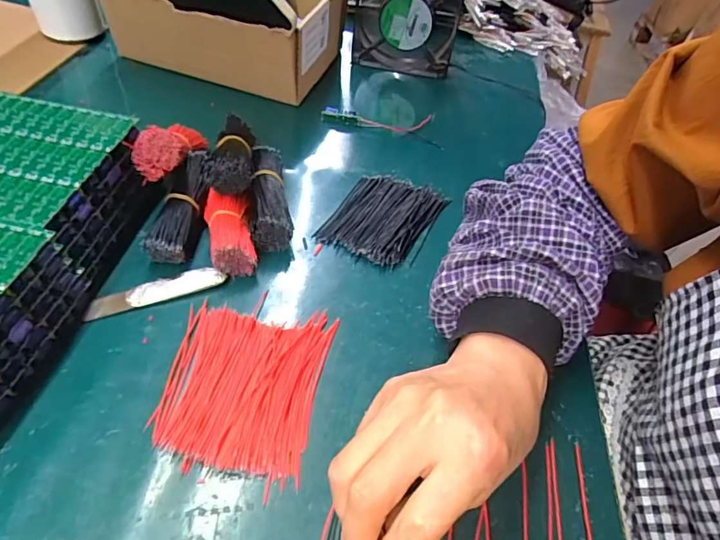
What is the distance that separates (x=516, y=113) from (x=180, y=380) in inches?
18.55

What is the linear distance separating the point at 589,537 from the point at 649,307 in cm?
48.2

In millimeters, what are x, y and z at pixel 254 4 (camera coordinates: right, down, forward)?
(-94, -238, 437)

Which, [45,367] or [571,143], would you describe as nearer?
[45,367]

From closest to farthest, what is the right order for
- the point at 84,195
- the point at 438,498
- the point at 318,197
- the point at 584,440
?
the point at 438,498
the point at 584,440
the point at 84,195
the point at 318,197

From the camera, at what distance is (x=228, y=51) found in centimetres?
48.6

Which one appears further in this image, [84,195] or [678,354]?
[84,195]

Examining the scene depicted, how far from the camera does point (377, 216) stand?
41.2cm

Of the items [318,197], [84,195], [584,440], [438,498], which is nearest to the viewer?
[438,498]

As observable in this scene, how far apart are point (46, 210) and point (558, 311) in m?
0.32

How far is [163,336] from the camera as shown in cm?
32.8

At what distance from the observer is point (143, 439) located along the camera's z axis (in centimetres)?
28.3

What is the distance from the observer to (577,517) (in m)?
0.27

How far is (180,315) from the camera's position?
1.115 ft

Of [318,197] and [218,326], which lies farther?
[318,197]

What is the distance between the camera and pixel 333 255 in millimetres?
390

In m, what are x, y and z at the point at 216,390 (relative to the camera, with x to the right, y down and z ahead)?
(-0.086, 0.073, 0.295)

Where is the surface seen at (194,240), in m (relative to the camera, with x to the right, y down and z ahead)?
(-0.129, -0.023, 0.385)

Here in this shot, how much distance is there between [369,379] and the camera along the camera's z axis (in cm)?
31.8

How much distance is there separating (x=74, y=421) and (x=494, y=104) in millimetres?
523

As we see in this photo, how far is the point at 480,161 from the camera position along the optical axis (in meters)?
0.49

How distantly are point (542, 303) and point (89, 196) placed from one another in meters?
0.31
